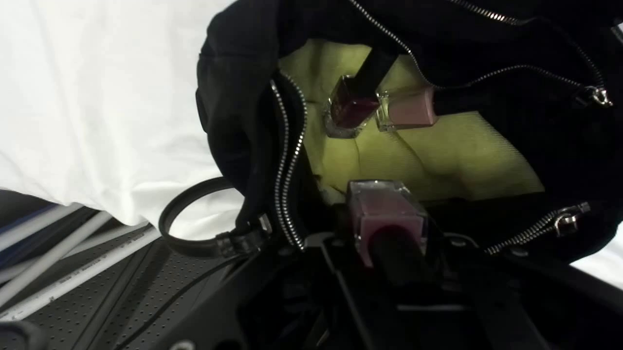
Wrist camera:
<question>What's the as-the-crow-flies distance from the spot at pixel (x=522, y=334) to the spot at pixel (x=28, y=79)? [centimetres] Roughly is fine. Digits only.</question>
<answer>46</answer>
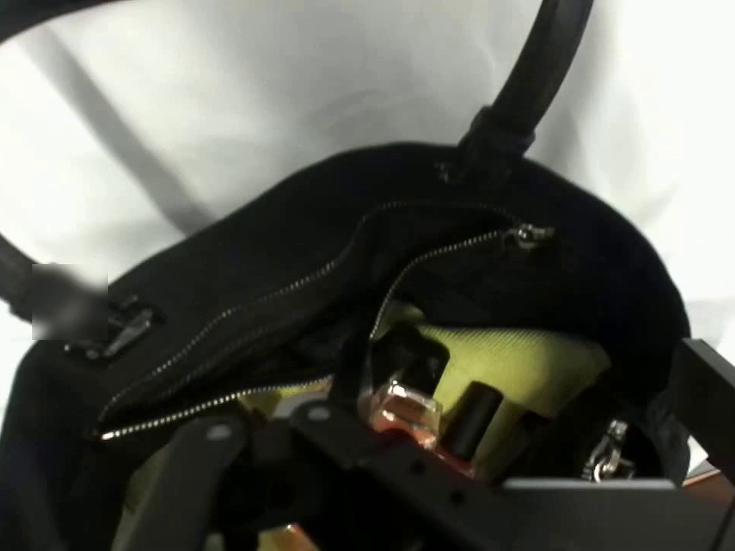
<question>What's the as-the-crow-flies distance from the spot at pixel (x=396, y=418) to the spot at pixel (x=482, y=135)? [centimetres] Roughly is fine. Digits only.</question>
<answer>14</answer>
